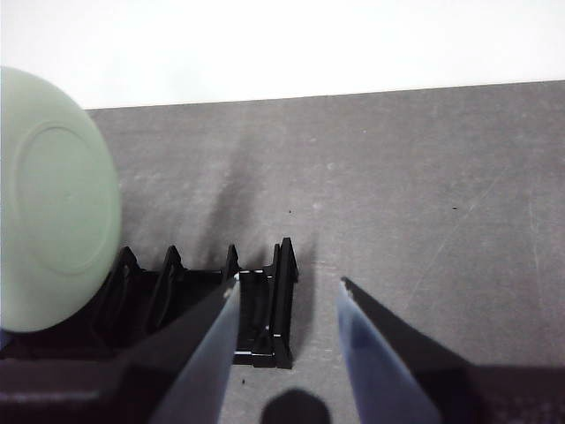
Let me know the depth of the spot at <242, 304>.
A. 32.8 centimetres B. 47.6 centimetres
B.

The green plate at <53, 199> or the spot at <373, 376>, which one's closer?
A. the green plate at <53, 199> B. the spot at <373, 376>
B.

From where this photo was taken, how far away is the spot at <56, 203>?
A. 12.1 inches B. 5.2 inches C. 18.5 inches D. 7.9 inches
A.

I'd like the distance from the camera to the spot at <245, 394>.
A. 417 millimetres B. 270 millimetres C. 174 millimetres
A.

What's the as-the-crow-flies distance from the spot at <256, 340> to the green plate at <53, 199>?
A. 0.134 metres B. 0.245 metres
B.

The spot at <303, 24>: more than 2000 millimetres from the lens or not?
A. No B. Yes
A.

